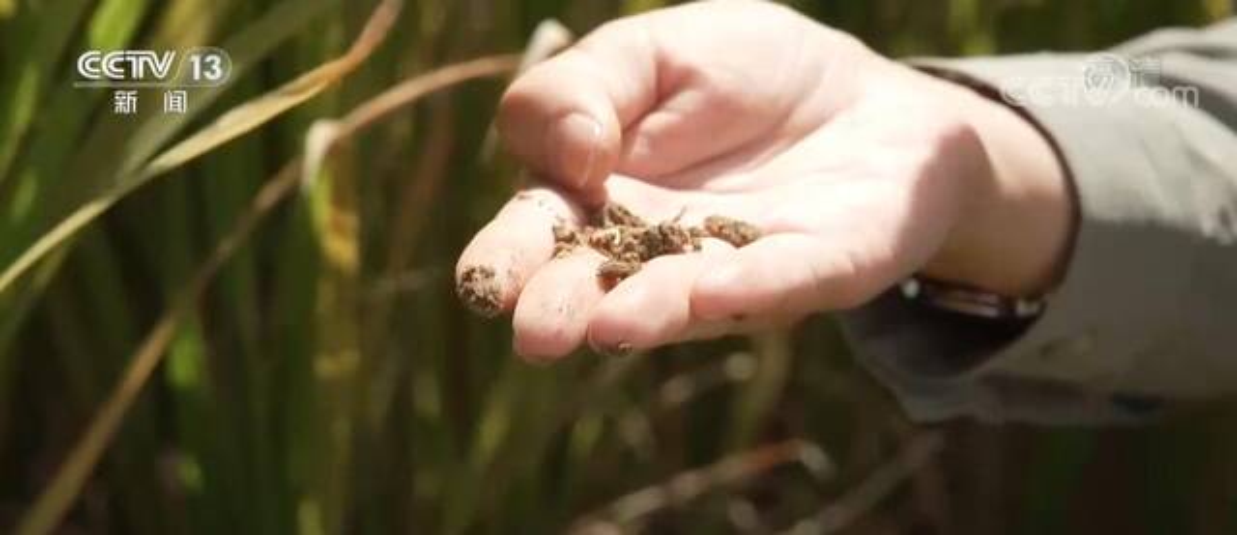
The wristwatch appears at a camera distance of 0.87 m.
